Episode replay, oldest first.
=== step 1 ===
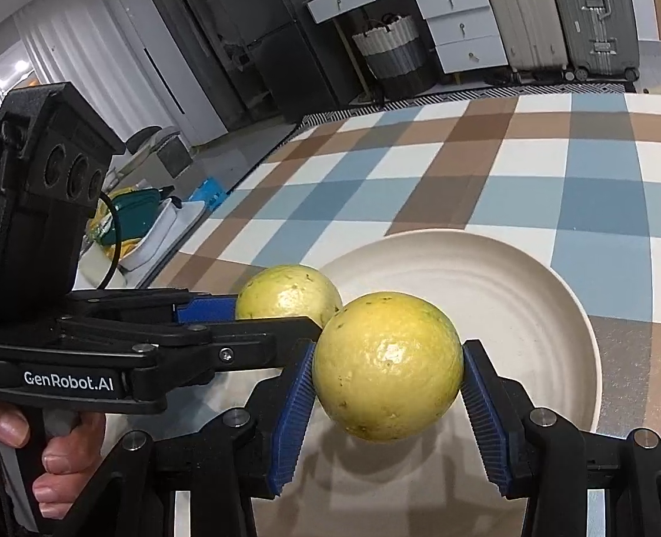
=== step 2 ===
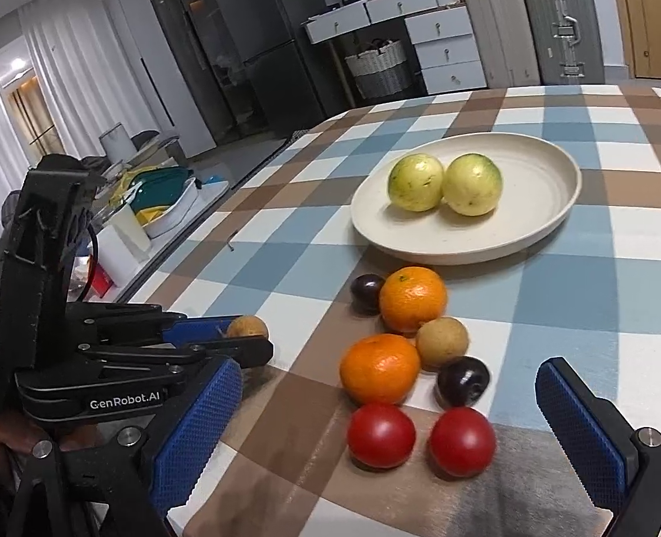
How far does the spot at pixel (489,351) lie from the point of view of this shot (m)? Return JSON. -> {"answer_m": 0.183}
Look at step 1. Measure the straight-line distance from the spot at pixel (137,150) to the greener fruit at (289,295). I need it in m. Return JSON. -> {"answer_m": 1.908}
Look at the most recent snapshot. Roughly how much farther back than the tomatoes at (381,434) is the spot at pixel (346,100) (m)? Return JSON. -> {"answer_m": 2.116}
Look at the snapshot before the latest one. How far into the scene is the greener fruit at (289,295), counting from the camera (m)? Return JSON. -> {"answer_m": 0.154}
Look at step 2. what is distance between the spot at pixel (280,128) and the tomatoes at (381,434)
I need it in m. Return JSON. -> {"answer_m": 2.580}
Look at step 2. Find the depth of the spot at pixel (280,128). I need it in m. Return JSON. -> {"answer_m": 2.459}
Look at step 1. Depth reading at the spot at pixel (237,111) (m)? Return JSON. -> {"answer_m": 2.776}
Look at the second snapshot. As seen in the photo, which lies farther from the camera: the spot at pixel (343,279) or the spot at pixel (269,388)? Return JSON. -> {"answer": "spot at pixel (343,279)"}
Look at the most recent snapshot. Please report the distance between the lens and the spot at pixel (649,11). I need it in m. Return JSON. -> {"answer_m": 0.999}
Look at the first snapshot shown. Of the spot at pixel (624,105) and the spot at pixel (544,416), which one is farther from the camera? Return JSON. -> {"answer": "spot at pixel (624,105)"}
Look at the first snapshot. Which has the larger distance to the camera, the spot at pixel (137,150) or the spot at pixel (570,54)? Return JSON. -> {"answer": "spot at pixel (137,150)"}
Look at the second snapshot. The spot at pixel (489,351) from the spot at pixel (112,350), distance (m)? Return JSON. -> {"answer_m": 0.200}
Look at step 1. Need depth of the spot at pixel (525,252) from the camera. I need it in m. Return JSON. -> {"answer_m": 0.168}
